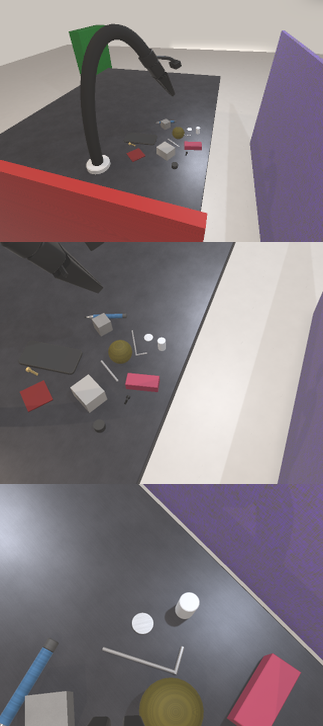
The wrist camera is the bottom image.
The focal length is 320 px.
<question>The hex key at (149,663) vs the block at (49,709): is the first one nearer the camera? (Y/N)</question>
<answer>N.</answer>
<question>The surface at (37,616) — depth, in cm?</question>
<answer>32.0 cm.</answer>
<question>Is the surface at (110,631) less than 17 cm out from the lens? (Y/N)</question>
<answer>N.</answer>
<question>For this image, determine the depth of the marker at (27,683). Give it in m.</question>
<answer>0.289 m.</answer>
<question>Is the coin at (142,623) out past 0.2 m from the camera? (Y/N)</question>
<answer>Y.</answer>
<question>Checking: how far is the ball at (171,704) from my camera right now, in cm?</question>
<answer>25.5 cm.</answer>
